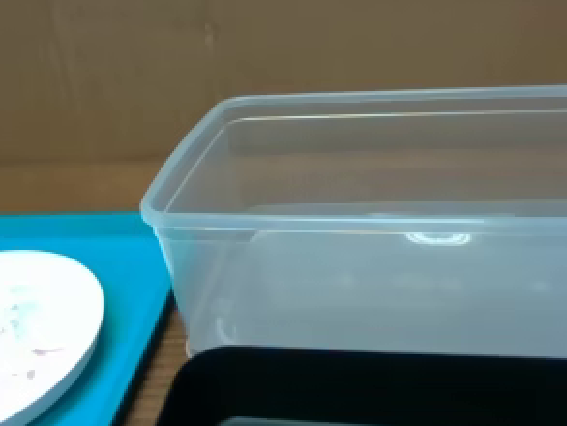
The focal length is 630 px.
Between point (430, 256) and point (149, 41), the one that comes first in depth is point (430, 256).
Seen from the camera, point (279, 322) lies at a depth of 33.3 centimeters.
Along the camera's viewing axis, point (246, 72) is 60.2 centimeters out.
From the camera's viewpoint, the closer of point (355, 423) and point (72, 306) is point (355, 423).
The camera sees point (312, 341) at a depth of 33.7 centimeters.
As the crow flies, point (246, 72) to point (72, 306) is 29.3 centimeters.
